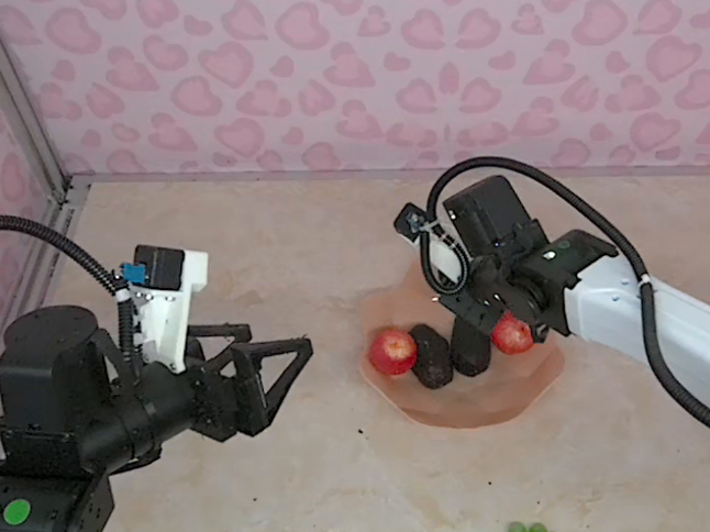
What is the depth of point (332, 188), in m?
1.235
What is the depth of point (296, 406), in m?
0.997
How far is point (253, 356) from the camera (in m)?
0.605
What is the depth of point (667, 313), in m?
0.599
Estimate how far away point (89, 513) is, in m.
0.509
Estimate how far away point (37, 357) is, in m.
0.503
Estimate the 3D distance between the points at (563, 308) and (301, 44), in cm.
60.6
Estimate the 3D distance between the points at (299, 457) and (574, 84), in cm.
62.3
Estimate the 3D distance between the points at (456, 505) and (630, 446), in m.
0.215
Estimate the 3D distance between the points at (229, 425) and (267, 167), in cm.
70.8
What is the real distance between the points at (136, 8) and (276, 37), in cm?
17.9
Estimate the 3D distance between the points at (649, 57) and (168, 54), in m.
0.650
